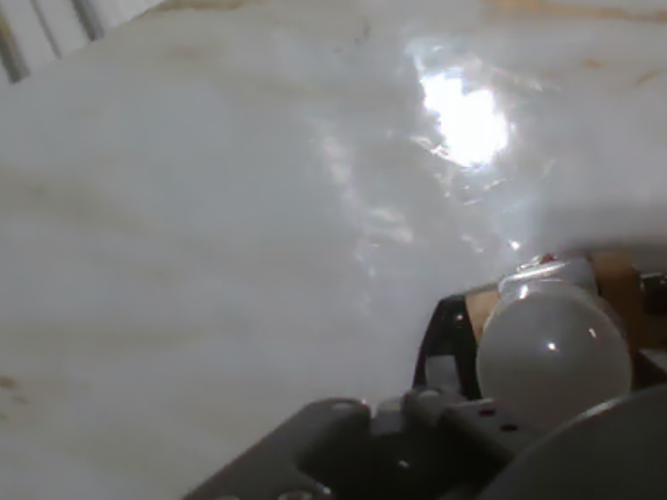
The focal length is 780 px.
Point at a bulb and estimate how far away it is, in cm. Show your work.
Pixel: (551, 348)
Edges: (478, 374), (611, 312)
Size in the image = sqrt((611 - 478)^2 + (374 - 312)^2) = 147 px
True size ≈ 4.4 cm
Depth = focal length * true size / size in the image = 780 * 4.4 / 147 = 23.3 cm
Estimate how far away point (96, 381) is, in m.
0.381
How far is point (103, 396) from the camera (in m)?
0.380
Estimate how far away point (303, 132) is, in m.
0.368
